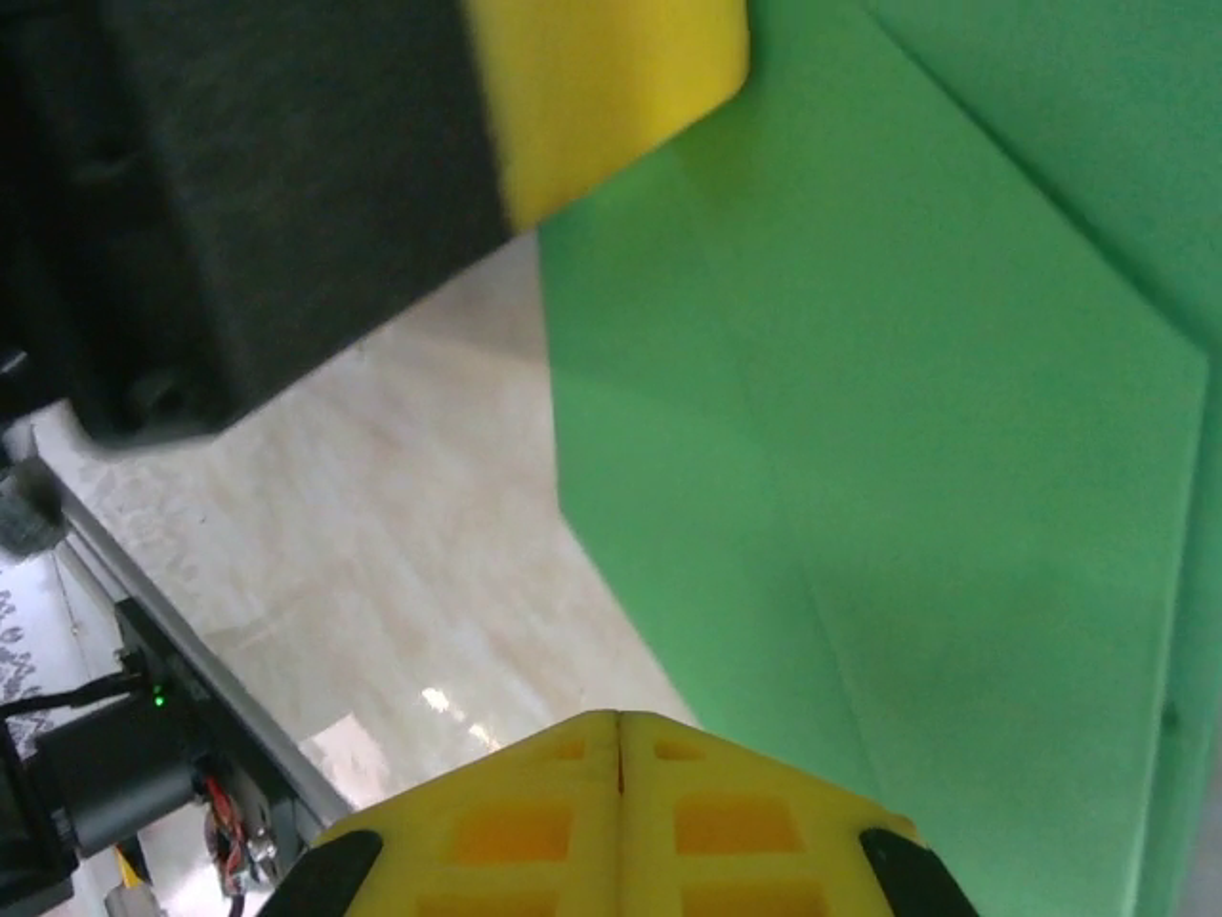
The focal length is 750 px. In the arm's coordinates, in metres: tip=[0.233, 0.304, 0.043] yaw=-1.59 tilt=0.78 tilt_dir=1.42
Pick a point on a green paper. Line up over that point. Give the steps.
Green paper: at (875, 430)
Where the gripper would land: (765, 641)
Gap right in the image ≈ 0.013 m
Gap up in the image ≈ 0.037 m
Image right, in the arm's axes = (cos(yaw), sin(yaw)) = (cos(-1.59), sin(-1.59)) = (-0.019, -1.000)
Image up, in the arm's axes = (-sin(yaw), cos(yaw)) = (1.000, -0.019)
Move = gap right × image right + gap up × image up = 0.013 × (-0.019, -1.000) + 0.037 × (1.000, -0.019) = (0.037, -0.014) m
Target = tip + move = (0.233, 0.304) + (0.037, -0.014) = (0.270, 0.290) m
Distance to move = √(0.037² + (-0.014)²) = 0.040 m
Already lined up (within 0.02 m)? 0.040 ≥ 0.02, so no
